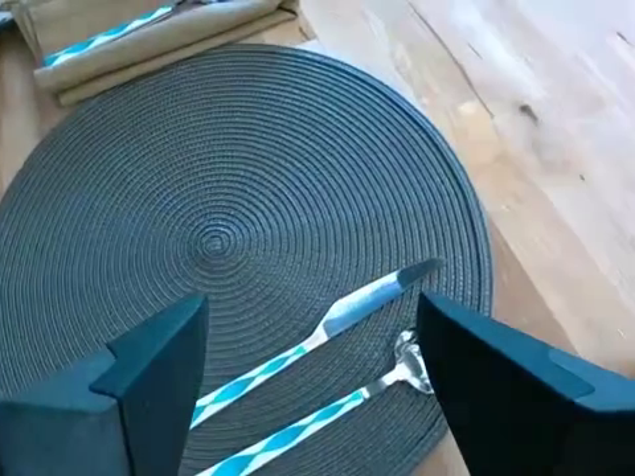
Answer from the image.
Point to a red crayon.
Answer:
not in frame
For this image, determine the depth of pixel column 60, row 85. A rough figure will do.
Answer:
about 346 mm
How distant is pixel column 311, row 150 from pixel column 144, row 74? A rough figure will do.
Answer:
about 166 mm
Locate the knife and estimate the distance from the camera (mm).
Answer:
column 359, row 311, 283 mm
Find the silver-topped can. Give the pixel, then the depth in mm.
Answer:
not in the image
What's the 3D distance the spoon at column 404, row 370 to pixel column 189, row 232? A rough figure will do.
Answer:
about 173 mm
